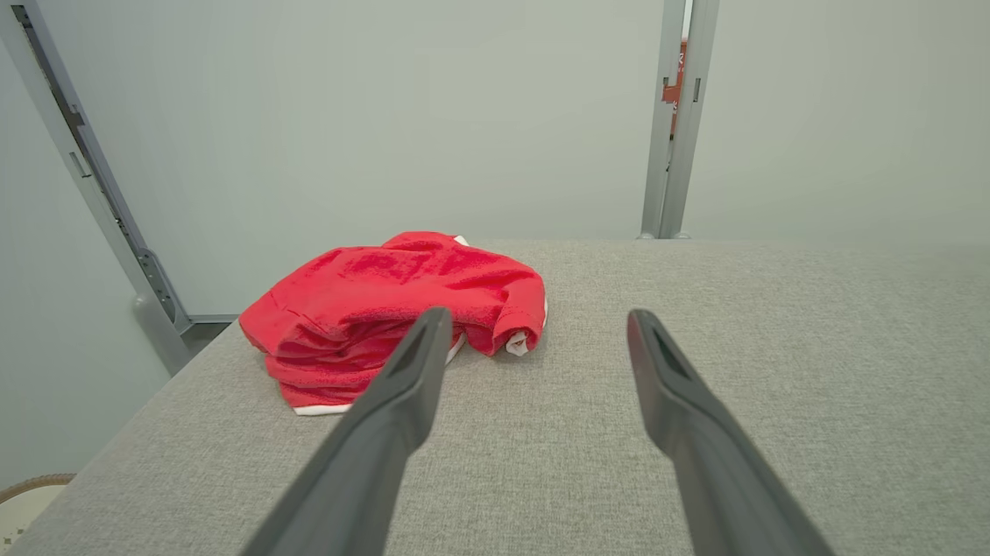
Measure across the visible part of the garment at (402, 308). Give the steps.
Physical size: about 18.6 cm
Edges: (265, 353), (530, 268)
Size in the image = sqrt((530 - 265)^2 + (353 - 268)^2) = 278 px
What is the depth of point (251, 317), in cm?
29.5
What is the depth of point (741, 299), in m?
0.34
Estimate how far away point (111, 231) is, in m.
0.60
